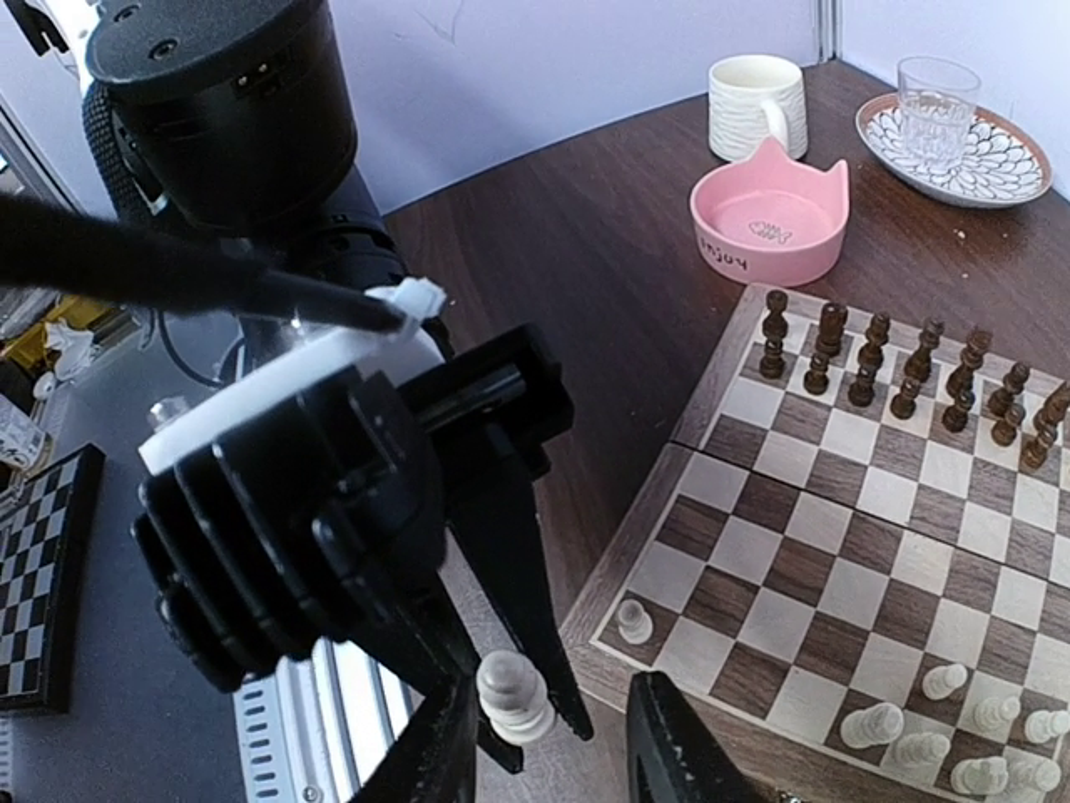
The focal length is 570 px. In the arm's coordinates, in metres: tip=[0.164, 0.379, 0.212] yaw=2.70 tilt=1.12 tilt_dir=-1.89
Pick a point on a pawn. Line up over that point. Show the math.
Pawn: at (514, 701)
Spot straight below the gripper: (552, 700)
Error right in the image: about -0.012 m
Error up in the image: about 0.003 m
Image right, in the arm's axes = (cos(yaw), sin(yaw)) = (cos(2.70), sin(2.70)) = (-0.904, 0.427)
Image up, in the arm's axes = (-sin(yaw), cos(yaw)) = (-0.427, -0.904)
Move = error right * image right + error up * image up = -0.012 * (-0.904, 0.427) + 0.003 * (-0.427, -0.904) = (0.010, -0.008) m
Target = tip + move = (0.164, 0.379) + (0.010, -0.008) = (0.174, 0.371) m
Distance to move = sqrt(0.010^2 + (-0.008)^2) = 0.013 m
Already lined up (within 0.02 m)? 0.013 < 0.02, so yes
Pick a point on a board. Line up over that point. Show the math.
Board: at (826, 551)
Spot straight below the gripper: (552, 700)
Error right in the image: about 0.100 m
Error up in the image: about 0.086 m
Image right, in the arm's axes = (cos(yaw), sin(yaw)) = (cos(2.70), sin(2.70)) = (-0.904, 0.427)
Image up, in the arm's axes = (-sin(yaw), cos(yaw)) = (-0.427, -0.904)
Move = error right * image right + error up * image up = 0.100 * (-0.904, 0.427) + 0.086 * (-0.427, -0.904) = (-0.127, -0.035) m
Target = tip + move = (0.164, 0.379) + (-0.127, -0.035) = (0.037, 0.344) m
Distance to move = sqrt((-0.127)^2 + (-0.035)^2) = 0.132 m
Already lined up (within 0.02 m)? 0.132 >= 0.02, so no
